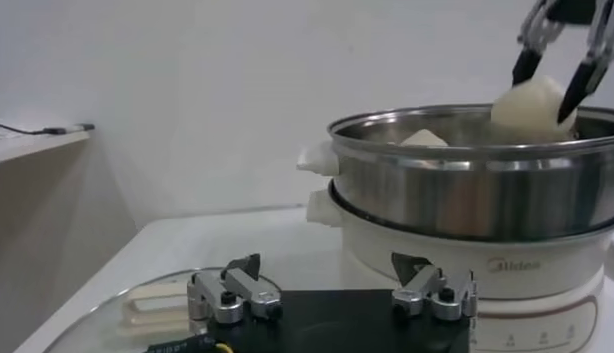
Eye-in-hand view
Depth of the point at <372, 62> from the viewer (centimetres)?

67.7 centimetres

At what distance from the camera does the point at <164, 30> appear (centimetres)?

67.0 centimetres

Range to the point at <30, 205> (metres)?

0.783 metres

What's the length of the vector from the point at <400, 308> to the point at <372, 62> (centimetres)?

60.7 centimetres

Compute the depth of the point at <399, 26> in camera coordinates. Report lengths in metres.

0.657 metres

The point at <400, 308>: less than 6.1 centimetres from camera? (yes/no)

no

